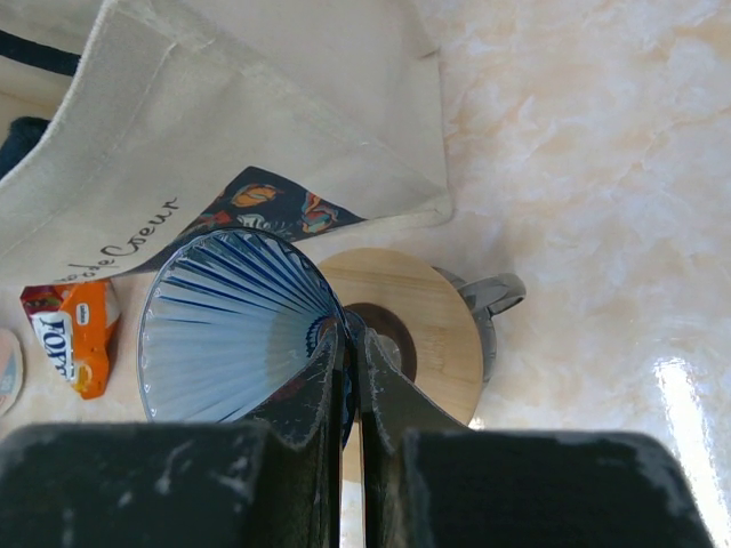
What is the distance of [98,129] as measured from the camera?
0.140 meters

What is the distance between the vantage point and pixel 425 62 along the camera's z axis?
13.63 inches

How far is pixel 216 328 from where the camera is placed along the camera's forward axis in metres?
0.175

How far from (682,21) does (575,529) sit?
1.195 ft

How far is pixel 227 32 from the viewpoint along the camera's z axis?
0.137 m

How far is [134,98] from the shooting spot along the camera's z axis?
5.51 inches

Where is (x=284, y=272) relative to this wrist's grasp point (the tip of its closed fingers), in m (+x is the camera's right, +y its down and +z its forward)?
(-0.026, -0.022, 0.018)

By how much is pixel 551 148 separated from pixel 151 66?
10.27 inches

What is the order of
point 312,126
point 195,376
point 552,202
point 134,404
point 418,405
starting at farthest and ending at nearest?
point 134,404, point 552,202, point 312,126, point 195,376, point 418,405

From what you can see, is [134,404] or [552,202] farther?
[134,404]

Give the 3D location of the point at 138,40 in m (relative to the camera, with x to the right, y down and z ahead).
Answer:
(-0.065, -0.068, 0.126)

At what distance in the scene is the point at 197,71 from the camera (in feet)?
0.481

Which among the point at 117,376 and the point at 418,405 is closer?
the point at 418,405

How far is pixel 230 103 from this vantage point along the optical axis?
16.9cm

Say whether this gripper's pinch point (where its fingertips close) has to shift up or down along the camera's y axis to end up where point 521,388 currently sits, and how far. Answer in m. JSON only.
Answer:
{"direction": "down", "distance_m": 0.054}

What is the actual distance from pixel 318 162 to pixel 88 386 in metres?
0.378

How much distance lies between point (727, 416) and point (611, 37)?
24.9 cm

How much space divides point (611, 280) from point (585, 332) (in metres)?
0.037

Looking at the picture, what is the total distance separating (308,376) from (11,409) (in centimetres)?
61.8

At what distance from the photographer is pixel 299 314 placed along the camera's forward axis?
176 millimetres

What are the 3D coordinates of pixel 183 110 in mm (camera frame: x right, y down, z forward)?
(-65, -59, 158)

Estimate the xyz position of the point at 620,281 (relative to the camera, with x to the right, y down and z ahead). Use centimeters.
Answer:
(16.1, 0.2, 27.9)

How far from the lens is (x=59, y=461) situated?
3.2 centimetres

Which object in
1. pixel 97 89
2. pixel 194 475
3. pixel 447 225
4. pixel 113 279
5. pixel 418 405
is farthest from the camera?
pixel 113 279

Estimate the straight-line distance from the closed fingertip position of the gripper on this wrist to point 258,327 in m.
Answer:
0.048

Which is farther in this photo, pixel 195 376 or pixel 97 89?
pixel 195 376

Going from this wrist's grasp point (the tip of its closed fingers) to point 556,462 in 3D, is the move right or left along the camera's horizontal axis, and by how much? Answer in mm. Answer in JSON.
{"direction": "right", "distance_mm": 18}
